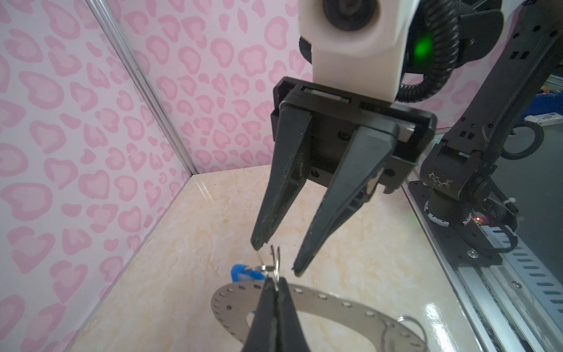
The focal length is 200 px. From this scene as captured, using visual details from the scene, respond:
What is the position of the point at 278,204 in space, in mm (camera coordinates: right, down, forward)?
(3, 15, 114)

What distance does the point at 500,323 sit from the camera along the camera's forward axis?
0.268 m

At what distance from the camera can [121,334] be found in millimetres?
390

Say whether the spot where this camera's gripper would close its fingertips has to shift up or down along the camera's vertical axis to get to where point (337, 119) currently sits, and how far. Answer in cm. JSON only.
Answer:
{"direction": "up", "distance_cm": 8.1}

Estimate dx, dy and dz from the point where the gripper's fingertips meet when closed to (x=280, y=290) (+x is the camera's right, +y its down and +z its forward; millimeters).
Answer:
(4, -6, -12)

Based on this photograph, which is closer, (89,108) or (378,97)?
(378,97)

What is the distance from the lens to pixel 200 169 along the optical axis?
0.853 m

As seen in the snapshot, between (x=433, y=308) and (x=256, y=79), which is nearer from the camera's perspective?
(x=433, y=308)

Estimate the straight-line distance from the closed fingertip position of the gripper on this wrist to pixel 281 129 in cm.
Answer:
8.1

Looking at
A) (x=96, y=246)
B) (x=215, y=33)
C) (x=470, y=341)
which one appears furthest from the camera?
(x=215, y=33)

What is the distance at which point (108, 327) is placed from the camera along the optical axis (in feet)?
1.340

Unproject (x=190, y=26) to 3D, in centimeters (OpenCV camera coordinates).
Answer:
(-23.5, -39.6, 55.8)

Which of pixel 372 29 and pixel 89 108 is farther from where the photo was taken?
pixel 89 108

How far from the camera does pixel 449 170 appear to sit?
315 millimetres

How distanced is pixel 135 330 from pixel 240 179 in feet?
1.445

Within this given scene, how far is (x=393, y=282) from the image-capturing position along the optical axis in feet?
1.107

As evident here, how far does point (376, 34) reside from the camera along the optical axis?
0.211 ft

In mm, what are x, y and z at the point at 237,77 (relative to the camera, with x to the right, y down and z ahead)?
(-113, -290, 619)

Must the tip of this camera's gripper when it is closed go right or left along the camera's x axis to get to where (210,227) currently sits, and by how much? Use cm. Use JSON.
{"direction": "left", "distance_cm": 17.7}

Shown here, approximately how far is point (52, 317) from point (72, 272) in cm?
7.9

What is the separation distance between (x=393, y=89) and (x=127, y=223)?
696 millimetres

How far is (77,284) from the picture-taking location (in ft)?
1.467

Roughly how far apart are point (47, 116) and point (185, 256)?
1.377 ft

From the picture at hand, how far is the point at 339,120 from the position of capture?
113 mm

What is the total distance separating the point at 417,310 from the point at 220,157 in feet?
2.355

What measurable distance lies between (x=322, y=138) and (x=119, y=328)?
53.8cm

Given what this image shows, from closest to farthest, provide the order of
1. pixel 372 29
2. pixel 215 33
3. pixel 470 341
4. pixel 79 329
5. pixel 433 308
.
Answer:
pixel 372 29
pixel 470 341
pixel 433 308
pixel 79 329
pixel 215 33
